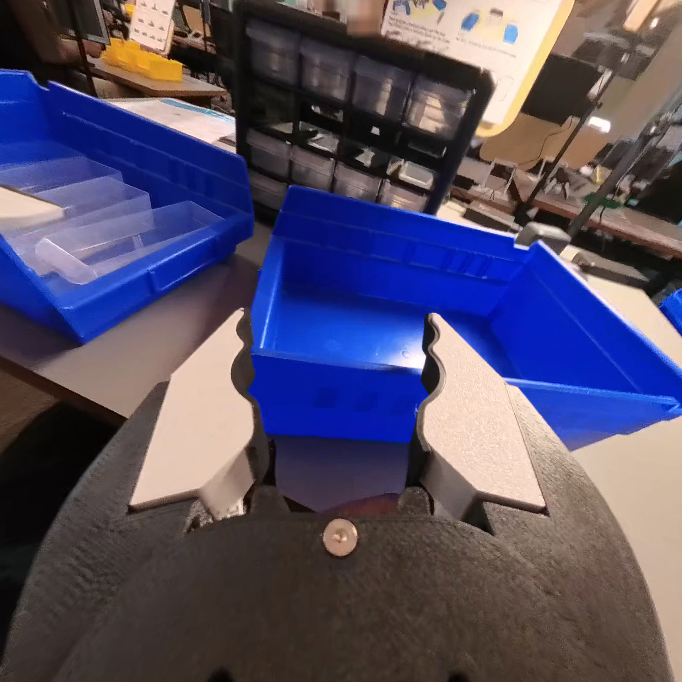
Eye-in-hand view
**Question:** Could you estimate how far the cabinet located at (354, 122) is from the camera?
Options: 132.0 centimetres | 64.2 centimetres | 271.1 centimetres | 31.3 centimetres
**Answer:** 31.3 centimetres

**Question:** Point (402, 271): less than 14 centimetres from camera?
Options: No | Yes
**Answer:** No

**Question:** From the camera, how far is point (462, 418)?
Options: 7.9 centimetres | 16.8 centimetres
**Answer:** 7.9 centimetres

**Question:** Point (215, 11) is how far from the camera?
Options: 584.2 centimetres | 144.7 centimetres | 1174.0 centimetres | 290.7 centimetres
**Answer:** 290.7 centimetres

**Question:** What distance separates point (146, 424) from the camera?
Options: 7.5 centimetres | 4.1 centimetres
**Answer:** 7.5 centimetres

**Question:** Which one's nearer, point (607, 377) or point (481, 478)?
Options: point (607, 377) | point (481, 478)
**Answer:** point (481, 478)

